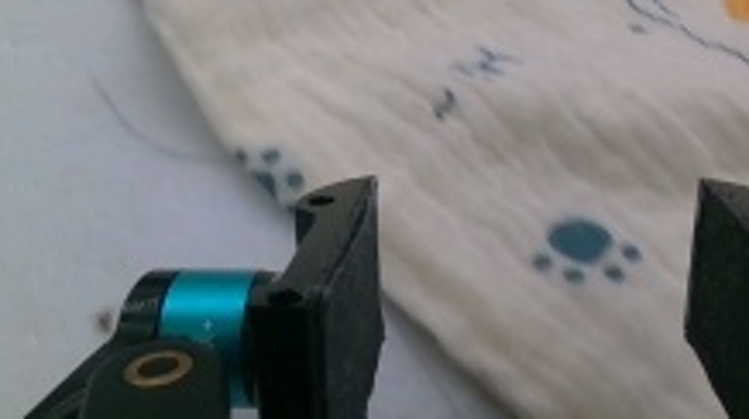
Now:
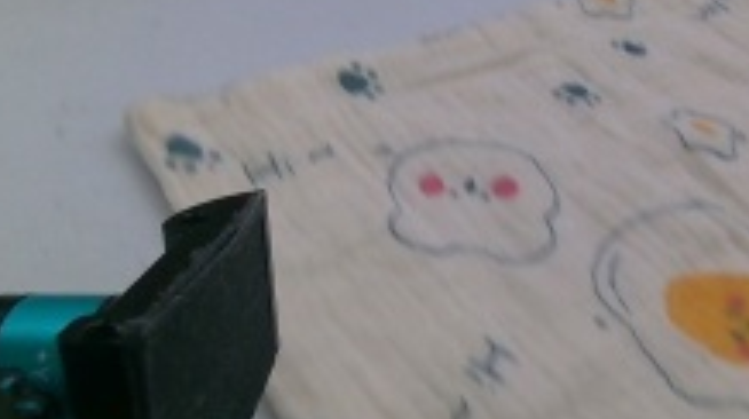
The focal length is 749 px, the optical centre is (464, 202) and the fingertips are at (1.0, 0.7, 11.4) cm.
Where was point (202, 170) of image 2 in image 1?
out of view
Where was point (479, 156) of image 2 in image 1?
out of view
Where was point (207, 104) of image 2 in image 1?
out of view
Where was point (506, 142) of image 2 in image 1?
out of view
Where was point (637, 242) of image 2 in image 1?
out of view
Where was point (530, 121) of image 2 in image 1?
out of view
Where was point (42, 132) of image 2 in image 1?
out of view
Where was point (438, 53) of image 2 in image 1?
out of view
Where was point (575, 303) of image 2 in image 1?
[602, 16]
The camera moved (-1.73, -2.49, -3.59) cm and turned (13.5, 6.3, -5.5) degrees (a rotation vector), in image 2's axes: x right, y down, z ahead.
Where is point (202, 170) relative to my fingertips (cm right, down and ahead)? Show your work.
Same point in image 1: out of view, so can't triangulate
Estimated depth ≈ 21.5 cm
Right of the camera = (x - centre x) · depth / focal length = (202 - 464) · 21.5 / 749 = -7.5 cm
Down from the camera = (y - centre y) · depth / focal length = (170 - 202) · 21.5 / 749 = -0.9 cm
Offset = (right, down, depth) - fingertips = (-7.5, -0.9, 21.5) - (1.0, 0.7, 11.4) = (-8.5, -1.6, 10.1) cm
If I closed now, would that point be between the fingertips? no
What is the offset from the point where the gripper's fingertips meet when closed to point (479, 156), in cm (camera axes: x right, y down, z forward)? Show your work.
Same point in image 1: out of view, so can't triangulate
Estimated depth ≈ 24.1 cm
Right of the camera = (x - centre x) · depth / focal length = (479 - 464) · 24.1 / 749 = 0.5 cm
Down from the camera = (y - centre y) · depth / focal length = (156 - 202) · 24.1 / 749 = -1.5 cm
Offset = (right, down, depth) - fingertips = (0.5, -1.5, 24.1) - (1.0, 0.7, 11.4) = (-0.5, -2.2, 12.7) cm
If I closed now, would that point be between the fingertips? no
